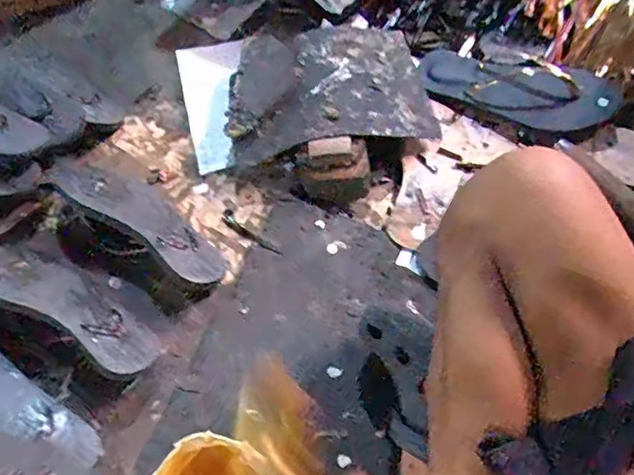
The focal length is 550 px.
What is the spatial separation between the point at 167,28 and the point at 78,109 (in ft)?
0.779

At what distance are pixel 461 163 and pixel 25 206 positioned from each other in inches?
20.96

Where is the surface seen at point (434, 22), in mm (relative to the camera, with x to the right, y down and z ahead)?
(174, -318, 806)

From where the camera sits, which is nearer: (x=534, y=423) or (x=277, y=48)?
(x=534, y=423)

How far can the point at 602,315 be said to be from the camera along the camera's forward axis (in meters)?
0.398

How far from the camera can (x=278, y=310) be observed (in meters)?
0.601

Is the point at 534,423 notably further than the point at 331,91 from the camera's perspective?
No

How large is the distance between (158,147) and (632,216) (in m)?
0.594

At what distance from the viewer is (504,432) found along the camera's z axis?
399mm

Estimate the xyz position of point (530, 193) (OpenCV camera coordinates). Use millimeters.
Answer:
(164, -34, 419)

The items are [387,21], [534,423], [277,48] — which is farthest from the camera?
[387,21]

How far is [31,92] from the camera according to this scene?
2.316 ft

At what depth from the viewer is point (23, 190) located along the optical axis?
2.120 feet

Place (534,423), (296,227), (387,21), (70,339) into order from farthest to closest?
(387,21) → (296,227) → (70,339) → (534,423)

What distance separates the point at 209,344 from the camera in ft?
1.928

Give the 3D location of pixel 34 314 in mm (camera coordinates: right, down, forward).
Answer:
(-289, 79, 557)

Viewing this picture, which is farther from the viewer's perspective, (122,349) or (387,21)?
(387,21)

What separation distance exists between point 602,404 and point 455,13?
608 mm

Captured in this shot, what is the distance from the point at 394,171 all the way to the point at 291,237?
0.155 m

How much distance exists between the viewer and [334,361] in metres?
0.567

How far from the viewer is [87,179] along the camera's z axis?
0.662 m

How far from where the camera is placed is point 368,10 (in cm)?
78.0

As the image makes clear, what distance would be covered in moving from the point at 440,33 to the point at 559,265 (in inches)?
19.80
